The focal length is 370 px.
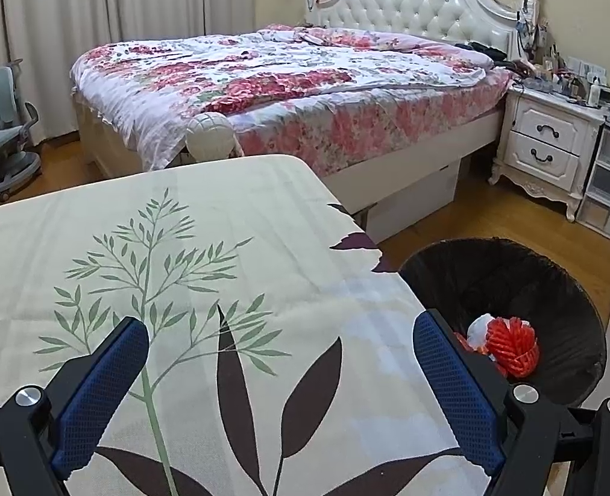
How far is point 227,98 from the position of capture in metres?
0.730

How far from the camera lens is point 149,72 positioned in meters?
1.110

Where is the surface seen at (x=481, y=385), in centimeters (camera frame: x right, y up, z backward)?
(4.3, -3.4, -7.8)

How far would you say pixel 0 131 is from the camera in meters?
1.663

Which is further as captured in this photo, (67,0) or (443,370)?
(67,0)

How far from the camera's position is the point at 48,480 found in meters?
0.045

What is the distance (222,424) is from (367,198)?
1015mm

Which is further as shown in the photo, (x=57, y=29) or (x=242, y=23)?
(x=242, y=23)

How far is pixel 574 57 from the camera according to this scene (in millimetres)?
1474

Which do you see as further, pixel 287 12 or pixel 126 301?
pixel 287 12

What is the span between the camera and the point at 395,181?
1.201 metres

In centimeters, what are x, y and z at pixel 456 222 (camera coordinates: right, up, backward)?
(67.2, 10.2, -153.9)

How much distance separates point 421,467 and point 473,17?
2.398 metres

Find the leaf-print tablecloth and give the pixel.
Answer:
[94, 273]

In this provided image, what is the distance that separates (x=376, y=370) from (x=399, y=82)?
104.9 centimetres

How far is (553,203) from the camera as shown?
1687mm

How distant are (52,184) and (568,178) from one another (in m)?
2.856

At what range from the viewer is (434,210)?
1585 mm

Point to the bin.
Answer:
[564,297]

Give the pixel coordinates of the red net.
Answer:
[513, 348]
